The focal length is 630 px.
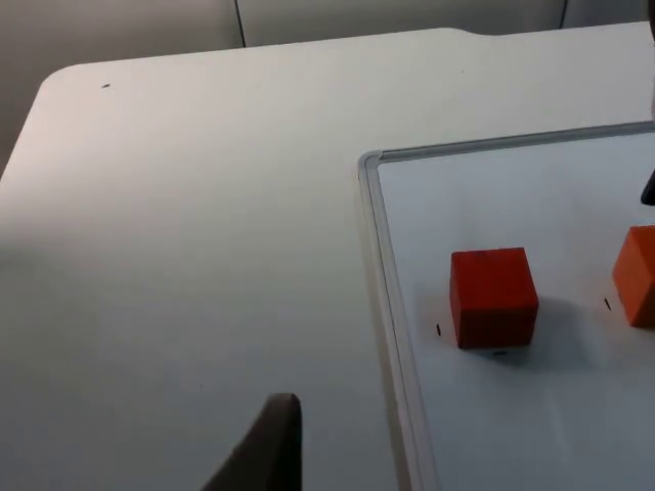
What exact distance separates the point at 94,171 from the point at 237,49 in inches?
9.65

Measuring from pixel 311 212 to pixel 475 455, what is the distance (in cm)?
25.5

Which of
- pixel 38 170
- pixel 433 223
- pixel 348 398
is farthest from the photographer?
pixel 38 170

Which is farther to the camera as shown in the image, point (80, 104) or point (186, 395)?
point (80, 104)

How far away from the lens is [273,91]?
69.3 centimetres

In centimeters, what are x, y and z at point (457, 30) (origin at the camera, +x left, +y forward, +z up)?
(-15.1, 74.8, 26.9)

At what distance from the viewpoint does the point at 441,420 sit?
1.364ft

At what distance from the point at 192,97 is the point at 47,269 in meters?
0.259

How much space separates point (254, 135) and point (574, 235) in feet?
1.059

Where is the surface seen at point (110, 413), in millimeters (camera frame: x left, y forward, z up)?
(154, 442, -110)

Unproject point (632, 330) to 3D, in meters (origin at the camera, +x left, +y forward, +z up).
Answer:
(-0.214, 0.447, -0.052)

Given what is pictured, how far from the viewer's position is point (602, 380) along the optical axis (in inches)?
16.70

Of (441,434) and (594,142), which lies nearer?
(441,434)

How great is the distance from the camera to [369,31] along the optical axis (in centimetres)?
80.1

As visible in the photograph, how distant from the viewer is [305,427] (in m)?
0.423

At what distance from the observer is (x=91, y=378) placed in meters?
0.463

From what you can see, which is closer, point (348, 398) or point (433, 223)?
point (348, 398)

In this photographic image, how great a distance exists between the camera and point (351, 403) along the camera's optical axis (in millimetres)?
432

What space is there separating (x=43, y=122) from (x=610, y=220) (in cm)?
57.7

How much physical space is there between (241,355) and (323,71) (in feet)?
1.248

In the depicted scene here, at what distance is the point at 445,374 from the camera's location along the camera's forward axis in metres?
0.437

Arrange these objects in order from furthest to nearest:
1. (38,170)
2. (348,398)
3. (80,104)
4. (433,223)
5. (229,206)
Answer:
(80,104), (38,170), (229,206), (433,223), (348,398)

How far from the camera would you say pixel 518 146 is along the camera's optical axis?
0.591 meters
